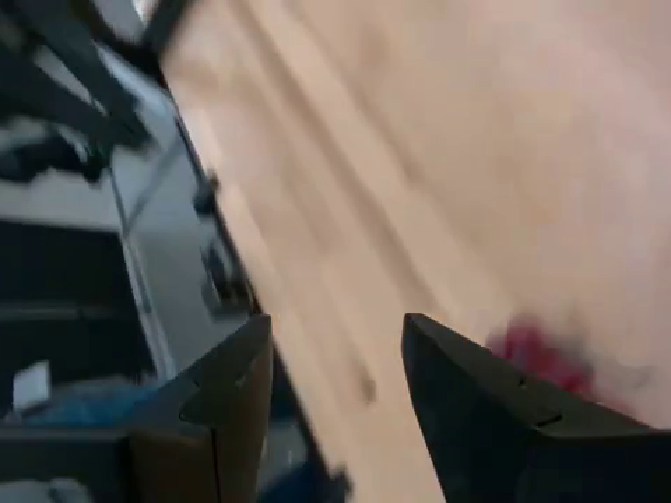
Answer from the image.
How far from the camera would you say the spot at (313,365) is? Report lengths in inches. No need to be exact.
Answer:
17 inches
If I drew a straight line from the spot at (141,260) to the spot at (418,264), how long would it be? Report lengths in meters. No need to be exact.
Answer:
2.39 meters
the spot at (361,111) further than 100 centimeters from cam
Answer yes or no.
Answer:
no
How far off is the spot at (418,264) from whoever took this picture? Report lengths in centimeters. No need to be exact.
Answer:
38 centimeters
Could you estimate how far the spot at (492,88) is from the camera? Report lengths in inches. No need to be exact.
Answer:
13 inches
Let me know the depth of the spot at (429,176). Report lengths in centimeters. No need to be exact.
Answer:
37 centimeters
